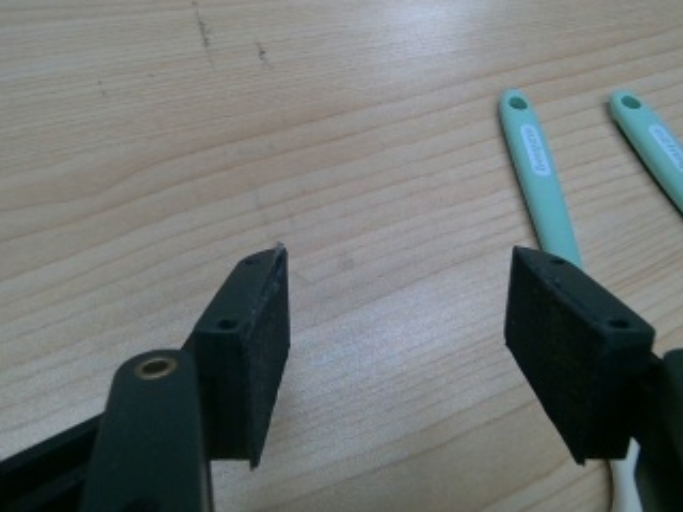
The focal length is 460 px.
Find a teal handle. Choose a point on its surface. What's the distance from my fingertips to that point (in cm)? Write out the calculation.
Where the fingertips would meet: pixel (392, 282), depth: about 11.2 cm
Teal handle: pixel (523, 135), depth: about 17.5 cm
Forward = object depth - fingertip depth = 17.5 - 11.2 = 6.3 cm
Right of the fingertips: about 5.6 cm
Down from the fingertips: about -5.2 cm
Straight-line distance = sqrt(forward^2 + right^2 + down^2) = sqrt(6.3^2 + 5.6^2 + (-5.2)^2) = 9.9 cm
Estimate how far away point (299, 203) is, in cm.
15.9
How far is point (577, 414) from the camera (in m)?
0.075
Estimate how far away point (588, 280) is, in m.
0.084
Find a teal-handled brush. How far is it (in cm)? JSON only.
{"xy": [664, 156], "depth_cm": 17.7}
